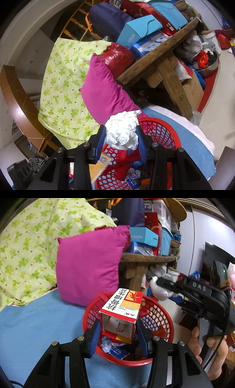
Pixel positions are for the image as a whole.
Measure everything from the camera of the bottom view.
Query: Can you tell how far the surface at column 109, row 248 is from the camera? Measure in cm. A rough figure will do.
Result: approx. 28cm
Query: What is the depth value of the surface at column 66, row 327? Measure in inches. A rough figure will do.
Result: approx. 13in
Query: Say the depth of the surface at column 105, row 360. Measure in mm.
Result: approx. 234mm
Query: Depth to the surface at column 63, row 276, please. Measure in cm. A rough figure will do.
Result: approx. 36cm
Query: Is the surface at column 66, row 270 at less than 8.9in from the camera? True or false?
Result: false
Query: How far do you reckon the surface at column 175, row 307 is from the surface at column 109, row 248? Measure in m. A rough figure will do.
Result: approx. 1.27m
